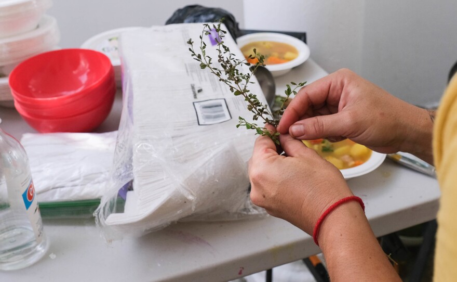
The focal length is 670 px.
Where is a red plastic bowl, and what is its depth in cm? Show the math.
Position in the image: (59, 76)
Endpoints: (10, 87), (112, 66)
Apparent size = √((112 - 10)² + (87 - 66)²) = 104 px
True size ≈ 18.5 cm
Distance = focal length × true size / apparent size = 670 × 18.5 / 104 = 119.2 cm
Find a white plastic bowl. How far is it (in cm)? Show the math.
Position in the image: (278, 39)
Endpoints: (240, 36), (306, 60)
Apparent size = √((306 - 240)² + (60 - 36)²) = 70 px
True size ≈ 14.4 cm
Distance = focal length × true size / apparent size = 670 × 14.4 / 70 = 137.8 cm
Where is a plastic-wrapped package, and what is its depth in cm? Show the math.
Position in the image: (176, 137)
Endpoints: (174, 221), (179, 25)
Apparent size = √((179 - 174)² + (221 - 25)²) = 196 px
True size ≈ 28.8 cm
Distance = focal length × true size / apparent size = 670 × 28.8 / 196 = 98.4 cm
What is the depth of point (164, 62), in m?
1.115
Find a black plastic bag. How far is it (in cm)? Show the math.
Position in the image: (205, 17)
Endpoints: (173, 13), (237, 23)
Apparent size = √((237 - 173)² + (23 - 13)²) = 65 px
True size ≈ 13.2 cm
Distance = focal length × true size / apparent size = 670 × 13.2 / 65 = 136.1 cm
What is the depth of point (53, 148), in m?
1.061
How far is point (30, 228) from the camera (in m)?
0.940
